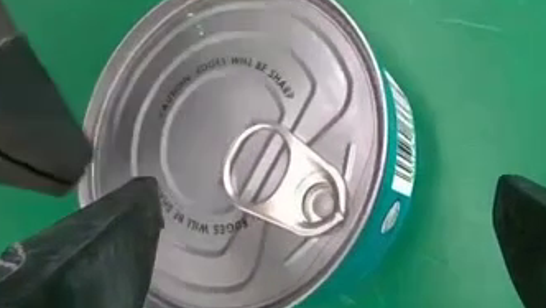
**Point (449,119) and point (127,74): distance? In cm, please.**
They're about 8.9 cm apart.

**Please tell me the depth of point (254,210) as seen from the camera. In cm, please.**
Around 12.4 cm.

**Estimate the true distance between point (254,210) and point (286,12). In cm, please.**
Estimated: 4.9 cm.

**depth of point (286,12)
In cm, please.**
Estimated at 13.2 cm.

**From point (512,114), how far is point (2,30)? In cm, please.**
12.9 cm or so.

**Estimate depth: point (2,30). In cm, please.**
Point (2,30) sits about 13.1 cm away.

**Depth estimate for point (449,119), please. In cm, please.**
About 14.3 cm from the camera.

